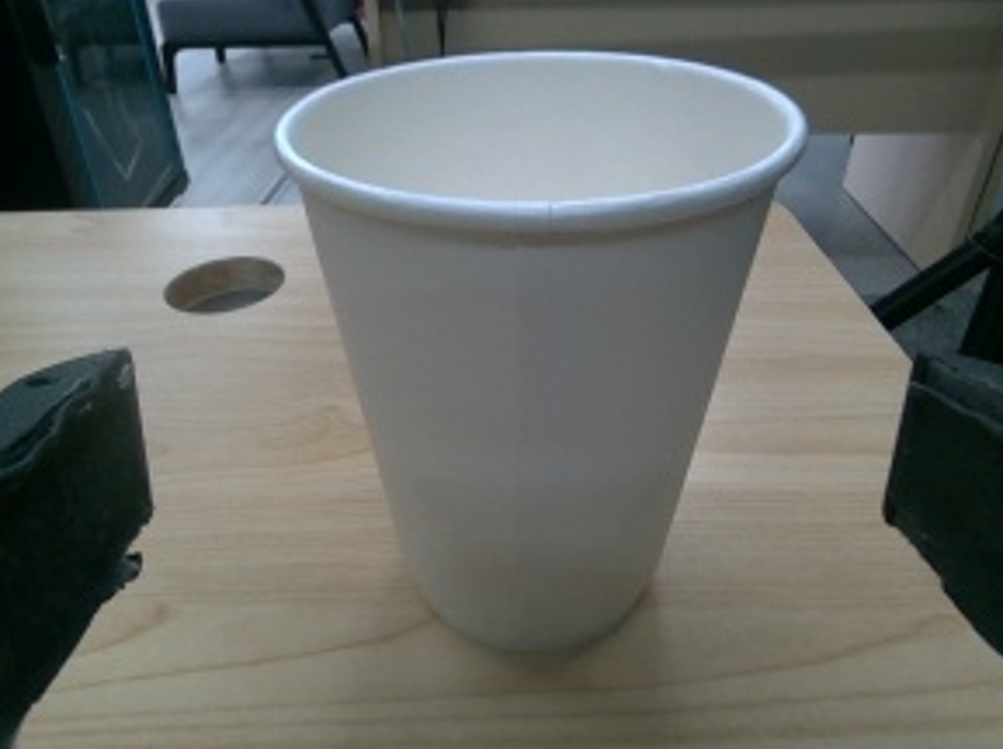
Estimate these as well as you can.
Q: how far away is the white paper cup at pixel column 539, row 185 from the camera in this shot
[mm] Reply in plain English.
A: Depth: 168 millimetres.
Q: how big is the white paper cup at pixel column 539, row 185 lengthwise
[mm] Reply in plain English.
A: It comes to about 112 millimetres.
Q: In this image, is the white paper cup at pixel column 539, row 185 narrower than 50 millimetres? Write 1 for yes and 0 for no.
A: 0
